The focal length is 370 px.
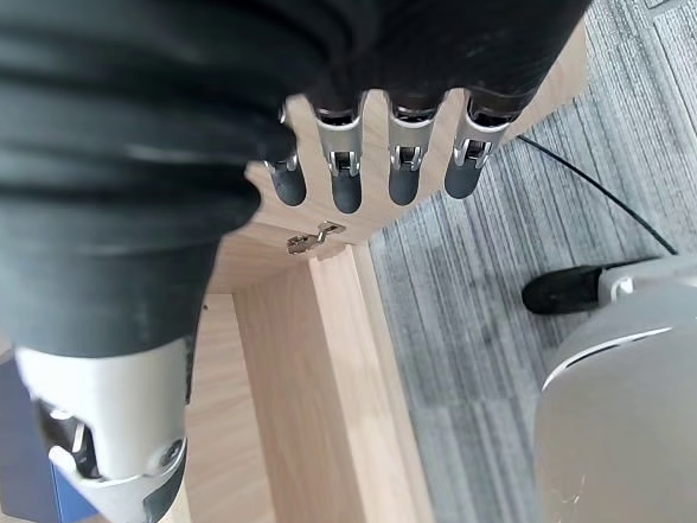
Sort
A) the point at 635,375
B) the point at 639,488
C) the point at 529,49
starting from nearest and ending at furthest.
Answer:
1. the point at 529,49
2. the point at 639,488
3. the point at 635,375

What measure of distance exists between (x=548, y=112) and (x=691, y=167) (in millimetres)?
197

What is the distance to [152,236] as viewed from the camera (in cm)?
6.3

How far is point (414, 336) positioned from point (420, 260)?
14.1 centimetres

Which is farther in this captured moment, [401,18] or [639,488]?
[639,488]

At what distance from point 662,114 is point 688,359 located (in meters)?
0.502

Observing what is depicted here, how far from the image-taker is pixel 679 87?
519mm

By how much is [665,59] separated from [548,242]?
0.910 ft

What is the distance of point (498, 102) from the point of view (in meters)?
0.115

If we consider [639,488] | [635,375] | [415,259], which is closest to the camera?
[639,488]

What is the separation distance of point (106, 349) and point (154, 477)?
53 mm

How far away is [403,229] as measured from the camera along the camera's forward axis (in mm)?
712

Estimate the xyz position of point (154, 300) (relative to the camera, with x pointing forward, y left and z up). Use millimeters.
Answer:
(74, 40, -8)

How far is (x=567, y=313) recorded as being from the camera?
0.573 meters

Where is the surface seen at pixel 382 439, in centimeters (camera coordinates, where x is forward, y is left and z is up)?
(64.7, -5.9, -31.6)

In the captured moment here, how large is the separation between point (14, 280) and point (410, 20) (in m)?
0.084

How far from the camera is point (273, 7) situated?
0.056 meters

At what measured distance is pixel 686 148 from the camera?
51.3 centimetres

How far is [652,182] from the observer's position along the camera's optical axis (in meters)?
0.531

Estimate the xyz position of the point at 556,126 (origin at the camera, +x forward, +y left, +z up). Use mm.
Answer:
(592, -314, 204)

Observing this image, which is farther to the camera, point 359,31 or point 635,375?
point 635,375

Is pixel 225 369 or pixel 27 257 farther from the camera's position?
pixel 225 369

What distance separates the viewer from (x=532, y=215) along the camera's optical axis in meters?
0.604
